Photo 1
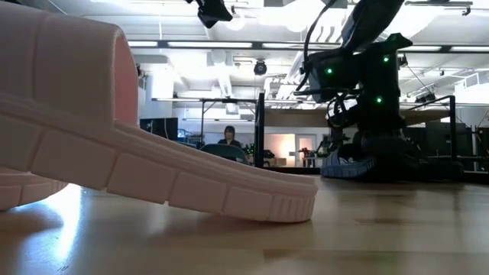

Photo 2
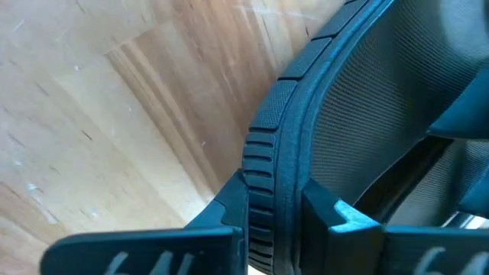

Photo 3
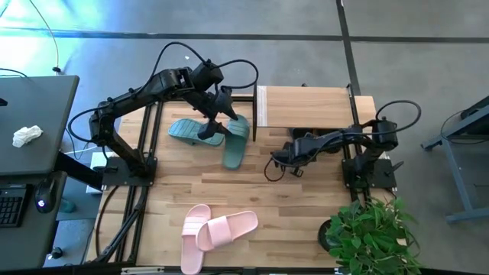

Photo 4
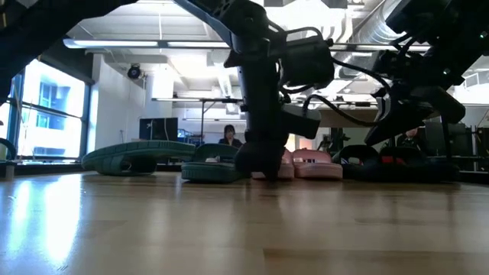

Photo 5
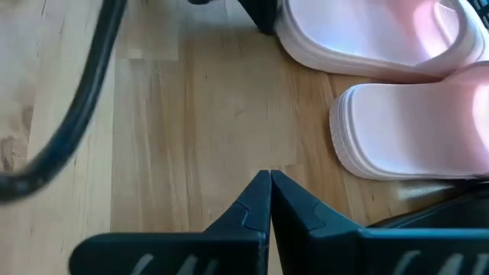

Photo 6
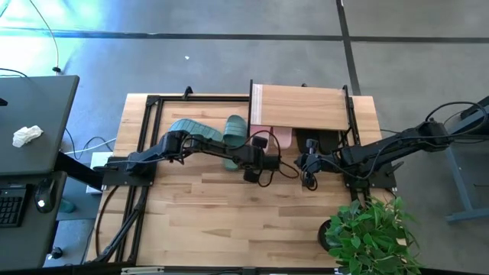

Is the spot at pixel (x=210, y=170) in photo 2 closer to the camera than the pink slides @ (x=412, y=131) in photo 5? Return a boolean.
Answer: true
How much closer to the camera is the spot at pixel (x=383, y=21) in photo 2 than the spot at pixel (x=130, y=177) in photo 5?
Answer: 1.3 inches
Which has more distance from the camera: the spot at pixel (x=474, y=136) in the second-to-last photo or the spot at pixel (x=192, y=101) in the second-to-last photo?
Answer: the spot at pixel (x=474, y=136) in the second-to-last photo
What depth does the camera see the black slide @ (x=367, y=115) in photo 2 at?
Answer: 5.6 inches
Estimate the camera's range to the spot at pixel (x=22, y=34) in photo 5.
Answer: 6.4 inches
